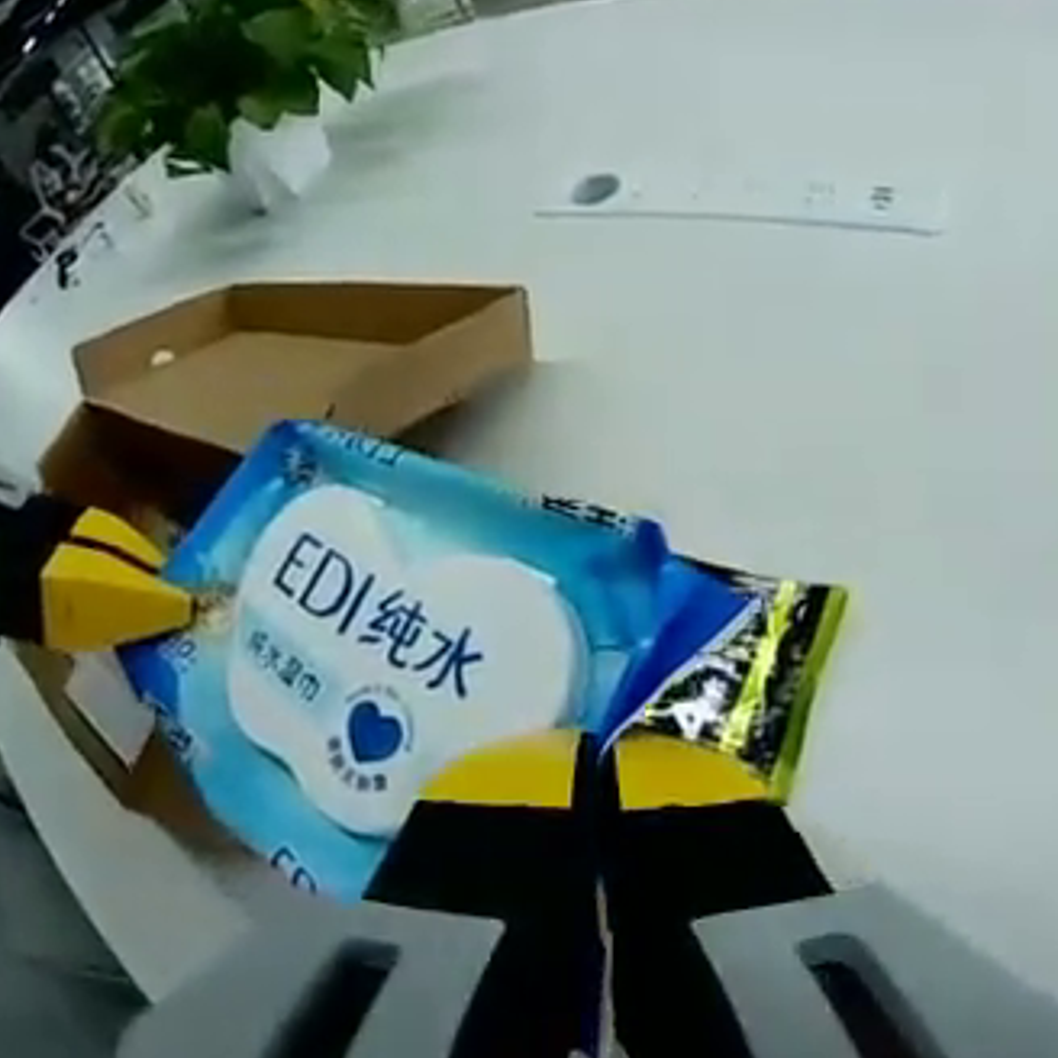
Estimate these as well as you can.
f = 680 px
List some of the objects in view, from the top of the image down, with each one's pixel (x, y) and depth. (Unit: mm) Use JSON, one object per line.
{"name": "white power strip", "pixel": [601, 195], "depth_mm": 487}
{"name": "open cardboard box", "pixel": [175, 395], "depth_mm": 369}

